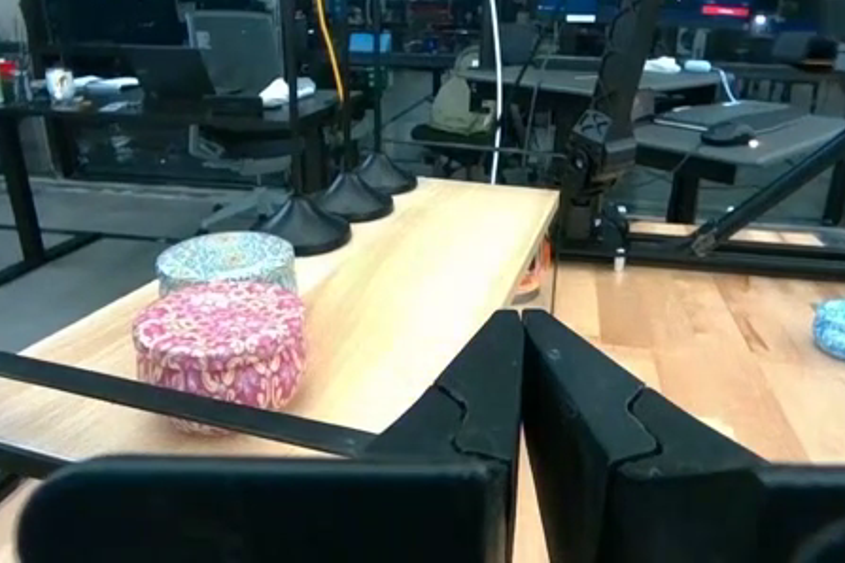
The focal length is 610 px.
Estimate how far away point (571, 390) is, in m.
0.074
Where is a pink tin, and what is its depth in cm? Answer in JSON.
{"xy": [220, 344], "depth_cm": 21.3}
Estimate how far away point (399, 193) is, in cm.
53.5
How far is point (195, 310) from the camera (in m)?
0.233
